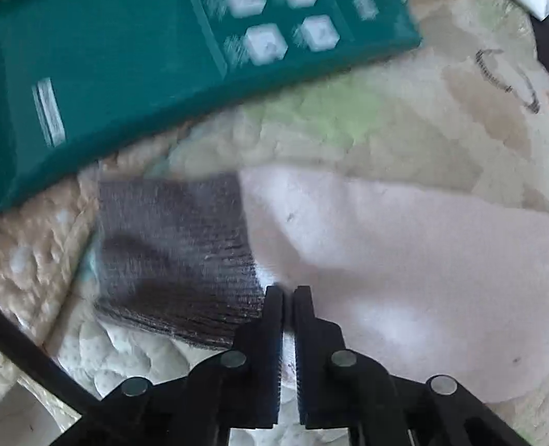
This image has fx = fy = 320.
**The point at (424, 11) nearer to the lens than the point at (363, 318)? Format: JSON**
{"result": false}

**I wonder if the point at (360, 72) is further away from the camera than the point at (33, 104). Format: JSON**
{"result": true}

**Would you say the point at (159, 326) sits under 60 millimetres away from the camera? Format: JSON**
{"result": false}

**Which is closer: the point at (476, 58), the point at (139, 34)? Format: JSON**
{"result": "point at (139, 34)"}

